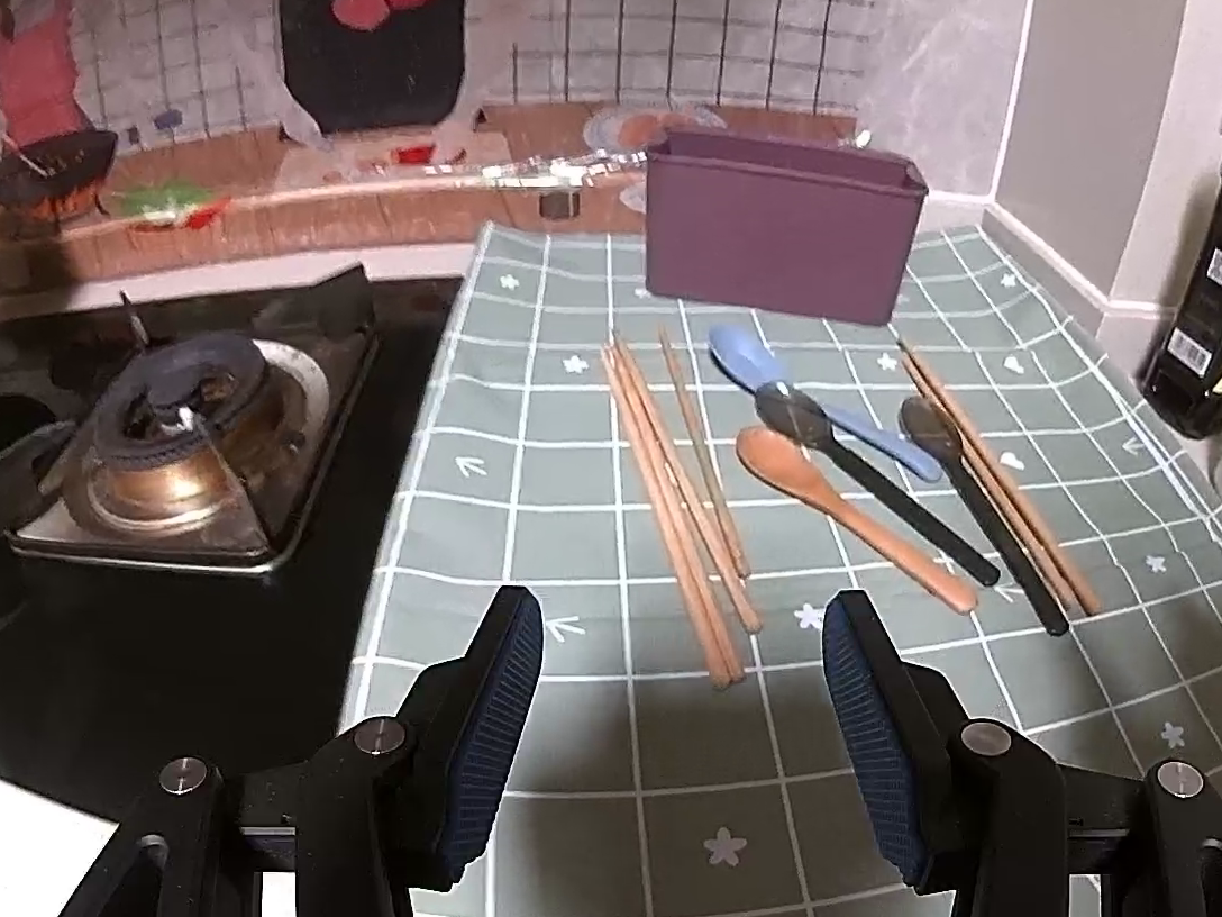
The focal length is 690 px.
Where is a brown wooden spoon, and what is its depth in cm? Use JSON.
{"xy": [773, 460], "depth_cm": 34.6}
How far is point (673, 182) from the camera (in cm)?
43.1
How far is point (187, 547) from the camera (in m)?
0.259
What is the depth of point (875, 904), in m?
0.177
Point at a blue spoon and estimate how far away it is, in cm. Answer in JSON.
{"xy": [741, 354], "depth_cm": 40.3}
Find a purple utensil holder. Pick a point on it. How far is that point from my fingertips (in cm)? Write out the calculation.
Where the fingertips would meet: at (678, 603), depth ≈ 13.1 cm
Purple utensil holder: at (791, 227), depth ≈ 43.7 cm
Forward = object depth - fingertip depth = 43.7 - 13.1 = 30.6 cm
Right of the fingertips ≈ 7.3 cm
Down from the fingertips ≈ -16.2 cm
Distance = √(forward² + right² + down²) = √(30.6² + 7.3² + (-16.2)²) = 35.4 cm
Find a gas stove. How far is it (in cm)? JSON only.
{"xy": [92, 552], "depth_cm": 24.8}
